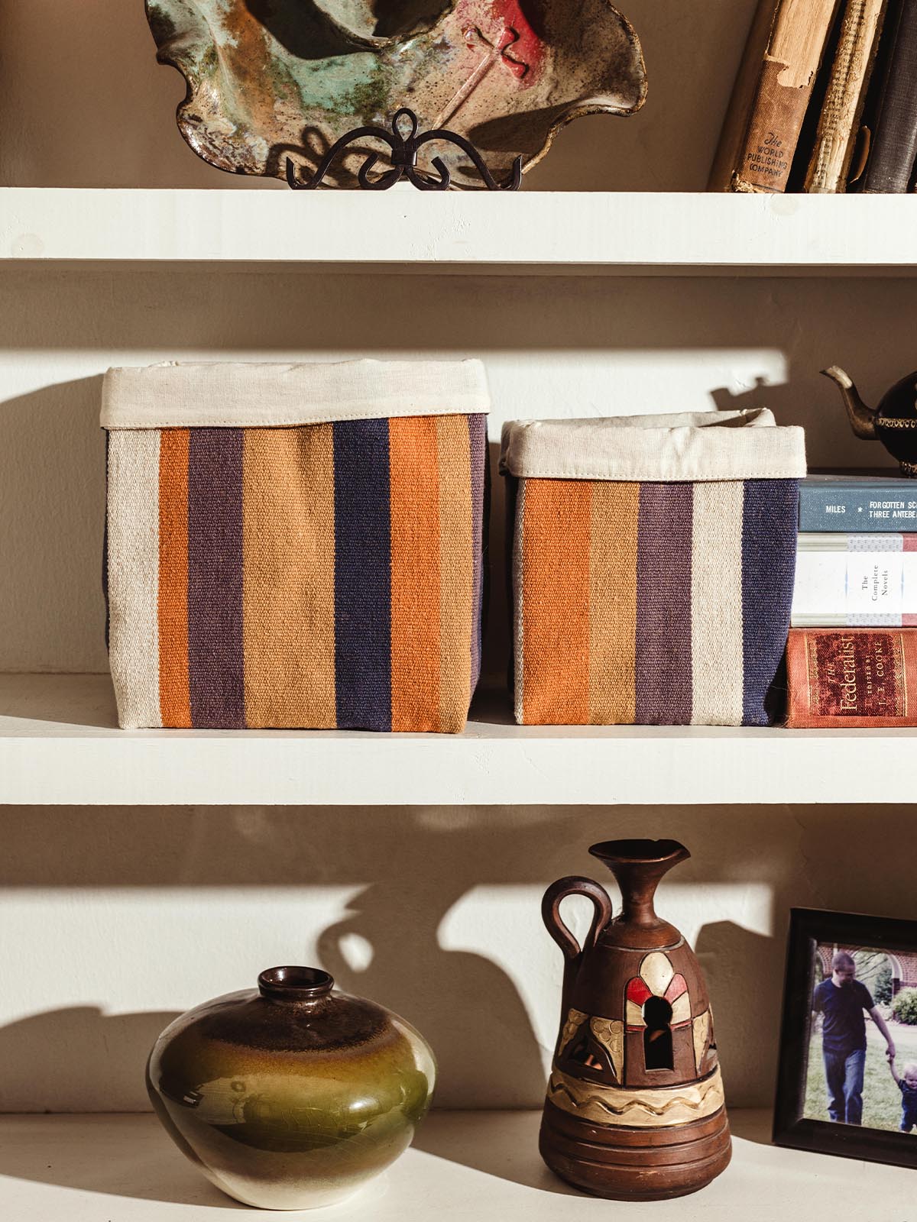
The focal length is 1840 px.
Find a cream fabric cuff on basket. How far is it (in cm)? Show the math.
Pixel: (289, 394)
Endpoints: (102, 401), (483, 386)
Apparent size = √((483 - 102)² + (401 - 386)²) = 381 px
True size ≈ 19.4 cm
Distance from the camera = focal length · true size / apparent size = 1840 · 19.4 / 381 = 93.7 cm
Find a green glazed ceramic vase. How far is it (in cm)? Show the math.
Pixel: (291, 1091)
Endpoints: (147, 1087), (431, 1091)
Apparent size = √((431 - 147)² + (1091 - 1087)²) = 284 px
True size ≈ 14.8 cm
Distance from the camera = focal length · true size / apparent size = 1840 · 14.8 / 284 = 95.9 cm
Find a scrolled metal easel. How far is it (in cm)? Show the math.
Pixel: (403, 160)
Endpoints: (286, 160), (521, 160)
Apparent size = 521 - 286 = 235 px
True size ≈ 12.1 cm
Distance from the camera = focal length · true size / apparent size = 1840 · 12.1 / 235 = 94.7 cm
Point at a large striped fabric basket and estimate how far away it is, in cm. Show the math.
Pixel: (296, 544)
Endpoints: (109, 566), (483, 518)
Apparent size = √((483 - 109)² + (566 - 518)²) = 377 px
True size ≈ 19.2 cm
Distance from the camera = focal length · true size / apparent size = 1840 · 19.2 / 377 = 93.7 cm
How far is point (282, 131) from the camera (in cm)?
99.1
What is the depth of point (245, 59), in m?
0.990
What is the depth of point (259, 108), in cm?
99.0
